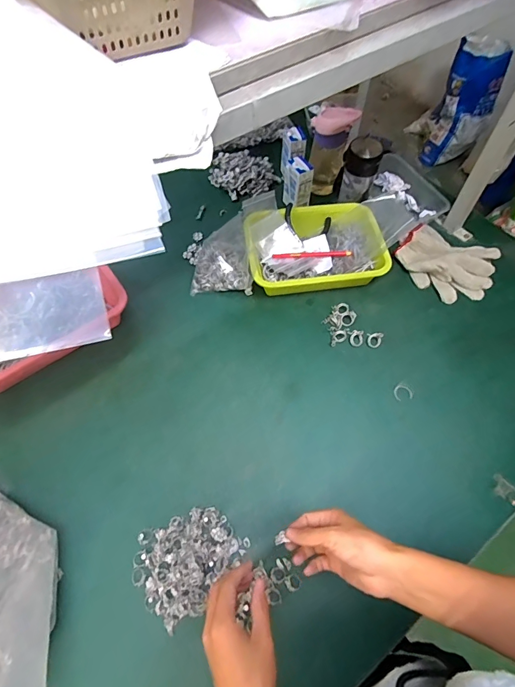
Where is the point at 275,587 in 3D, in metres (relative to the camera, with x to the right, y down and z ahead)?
(0.025, 0.335, 0.558)

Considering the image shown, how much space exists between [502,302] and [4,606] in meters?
0.95

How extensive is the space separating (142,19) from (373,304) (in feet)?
1.97

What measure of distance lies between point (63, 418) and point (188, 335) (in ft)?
0.83

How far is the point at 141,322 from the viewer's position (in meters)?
0.77

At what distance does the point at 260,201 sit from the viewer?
2.638 feet

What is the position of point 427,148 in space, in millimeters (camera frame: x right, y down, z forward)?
(992, -1140, 2305)

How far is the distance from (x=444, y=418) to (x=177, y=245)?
630 millimetres

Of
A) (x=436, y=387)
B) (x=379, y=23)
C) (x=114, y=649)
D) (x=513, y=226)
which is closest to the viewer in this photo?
(x=379, y=23)

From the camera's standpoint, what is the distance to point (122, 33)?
12.54 inches

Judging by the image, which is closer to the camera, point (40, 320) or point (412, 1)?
point (412, 1)

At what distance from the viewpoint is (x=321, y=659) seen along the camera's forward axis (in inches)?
20.65

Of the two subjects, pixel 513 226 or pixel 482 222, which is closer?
pixel 482 222

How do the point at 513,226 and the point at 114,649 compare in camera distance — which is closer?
the point at 114,649

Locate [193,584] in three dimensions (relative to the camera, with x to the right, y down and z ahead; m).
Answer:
(-0.086, 0.326, 0.552)

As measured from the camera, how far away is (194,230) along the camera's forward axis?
901 millimetres

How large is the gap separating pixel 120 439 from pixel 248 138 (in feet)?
2.68

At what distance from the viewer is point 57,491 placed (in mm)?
632

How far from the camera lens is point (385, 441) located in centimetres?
66.5

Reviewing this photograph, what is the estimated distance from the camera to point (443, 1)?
1.529 ft

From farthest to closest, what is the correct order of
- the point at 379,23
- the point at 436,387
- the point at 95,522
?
the point at 436,387
the point at 95,522
the point at 379,23

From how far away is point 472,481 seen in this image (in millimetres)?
631

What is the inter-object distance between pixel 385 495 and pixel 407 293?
397mm
